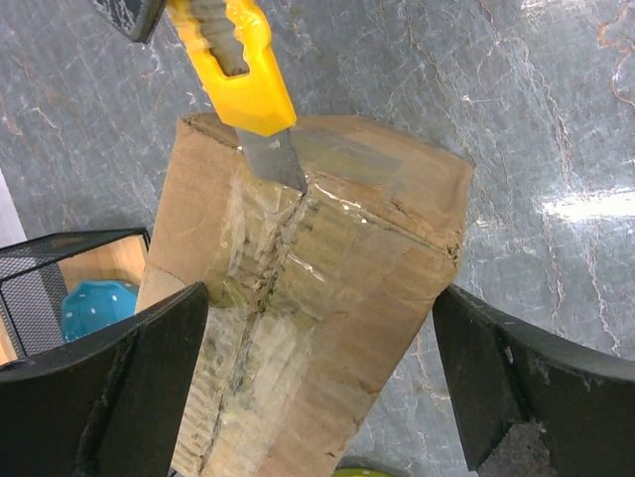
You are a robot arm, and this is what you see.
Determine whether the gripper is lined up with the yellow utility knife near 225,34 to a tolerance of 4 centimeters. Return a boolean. false
